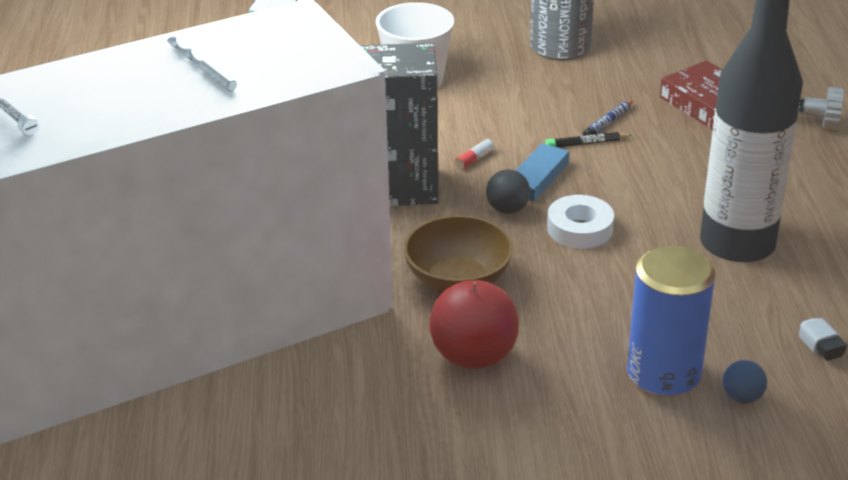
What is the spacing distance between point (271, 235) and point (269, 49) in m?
0.161

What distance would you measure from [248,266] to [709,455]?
0.425 m

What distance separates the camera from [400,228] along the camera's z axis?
1467 mm

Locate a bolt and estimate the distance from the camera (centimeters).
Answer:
(22,120), 112.8 centimeters

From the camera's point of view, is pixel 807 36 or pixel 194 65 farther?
pixel 807 36

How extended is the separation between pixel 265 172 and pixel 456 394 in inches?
10.21

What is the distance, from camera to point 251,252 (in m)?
1.242

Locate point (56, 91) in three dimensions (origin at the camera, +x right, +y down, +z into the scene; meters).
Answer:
(-0.305, -0.123, 1.191)

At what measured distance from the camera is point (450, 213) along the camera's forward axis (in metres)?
1.487

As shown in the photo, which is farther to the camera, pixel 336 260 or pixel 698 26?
pixel 698 26

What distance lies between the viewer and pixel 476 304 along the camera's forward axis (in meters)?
1.252

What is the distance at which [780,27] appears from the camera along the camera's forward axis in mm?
1286

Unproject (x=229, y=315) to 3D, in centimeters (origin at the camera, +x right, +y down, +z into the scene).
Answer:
(-17.2, 6.7, 126.8)

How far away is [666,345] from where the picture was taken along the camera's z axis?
4.004ft

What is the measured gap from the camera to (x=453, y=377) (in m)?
1.283

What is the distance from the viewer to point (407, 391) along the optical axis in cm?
126.9

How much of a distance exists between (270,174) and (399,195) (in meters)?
0.302

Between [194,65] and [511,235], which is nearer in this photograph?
[194,65]

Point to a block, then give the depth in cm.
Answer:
(543, 168), 152.1 cm
